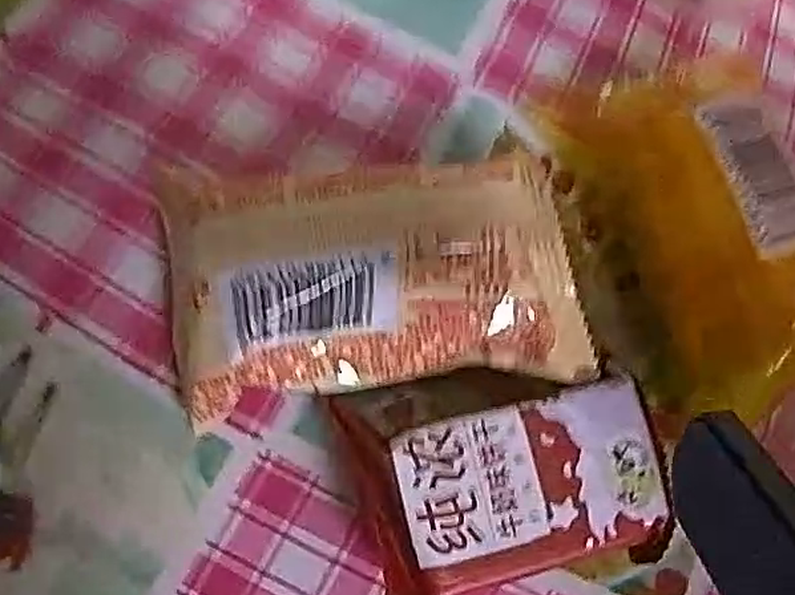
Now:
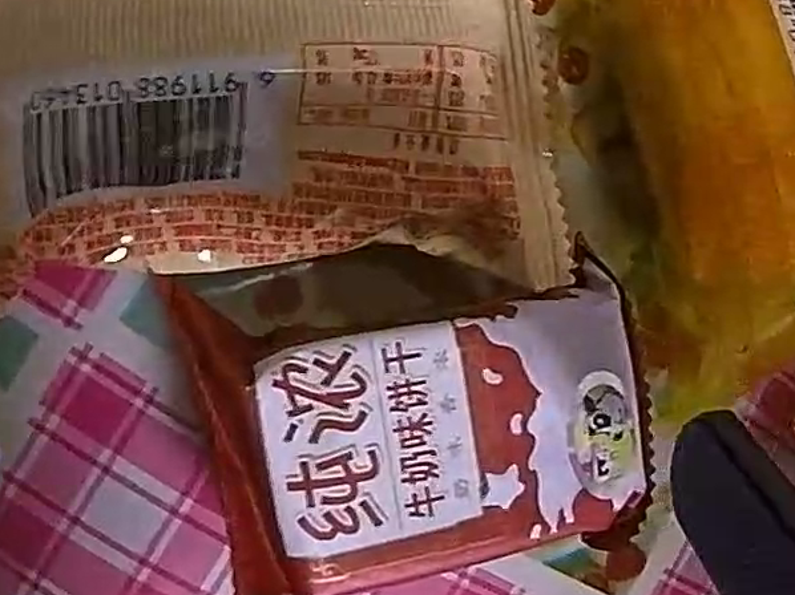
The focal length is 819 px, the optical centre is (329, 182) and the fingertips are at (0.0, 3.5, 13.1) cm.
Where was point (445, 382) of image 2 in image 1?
[516, 444]
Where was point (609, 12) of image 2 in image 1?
[613, 185]
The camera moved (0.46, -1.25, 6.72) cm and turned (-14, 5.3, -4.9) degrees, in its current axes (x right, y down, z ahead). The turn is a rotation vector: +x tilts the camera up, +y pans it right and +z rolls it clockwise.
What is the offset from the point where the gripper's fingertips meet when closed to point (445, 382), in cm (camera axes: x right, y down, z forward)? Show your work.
Match in image 1: (516, 444)
Lens distortion: too large to triangulate
Estimated depth: about 11.9 cm
Right of the camera = (x - centre x) * depth / focal length = (445 - 329) * 11.9 / 819 = 1.7 cm
Down from the camera = (y - centre y) * depth / focal length = (382 - 182) * 11.9 / 819 = 2.9 cm
Offset = (right, down, depth) - fingertips = (1.7, 2.9, 11.9) - (0.0, 3.5, 13.1) = (1.7, -0.6, -1.2) cm
Between the fingers? yes
